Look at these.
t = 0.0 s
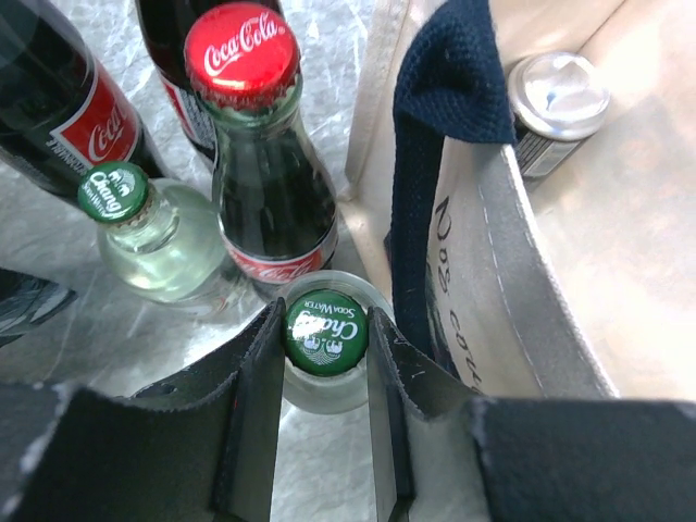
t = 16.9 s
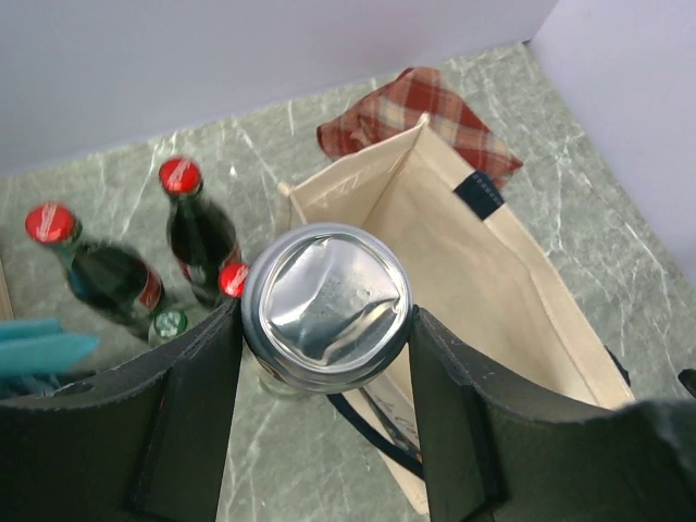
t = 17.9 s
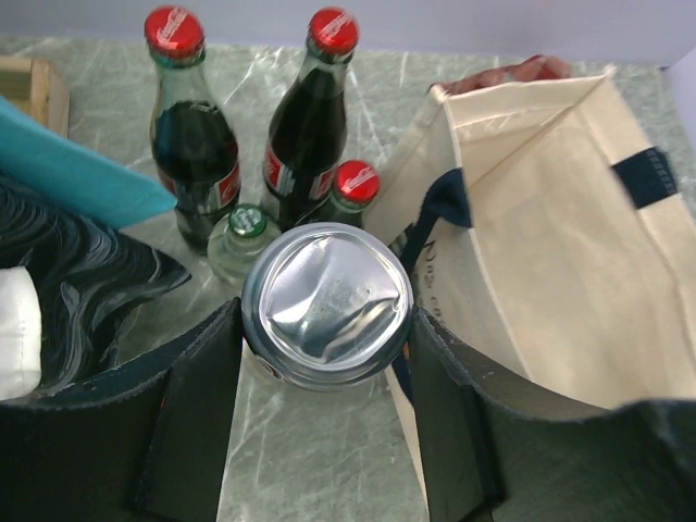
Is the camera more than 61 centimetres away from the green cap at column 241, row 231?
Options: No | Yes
No
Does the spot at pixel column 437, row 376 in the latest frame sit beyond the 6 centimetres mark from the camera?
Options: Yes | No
Yes
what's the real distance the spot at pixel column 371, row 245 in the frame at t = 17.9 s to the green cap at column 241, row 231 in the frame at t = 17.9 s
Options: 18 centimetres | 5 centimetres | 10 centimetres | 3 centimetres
18 centimetres
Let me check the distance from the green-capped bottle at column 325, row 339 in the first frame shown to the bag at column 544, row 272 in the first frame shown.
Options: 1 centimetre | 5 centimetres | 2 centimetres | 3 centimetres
5 centimetres
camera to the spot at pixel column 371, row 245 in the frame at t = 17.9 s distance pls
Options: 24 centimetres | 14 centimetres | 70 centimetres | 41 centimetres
14 centimetres
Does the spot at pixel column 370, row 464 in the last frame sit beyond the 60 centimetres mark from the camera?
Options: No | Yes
No
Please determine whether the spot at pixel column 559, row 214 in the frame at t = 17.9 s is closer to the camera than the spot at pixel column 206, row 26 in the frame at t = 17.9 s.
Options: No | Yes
Yes
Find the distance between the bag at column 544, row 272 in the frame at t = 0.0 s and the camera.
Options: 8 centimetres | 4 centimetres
8 centimetres
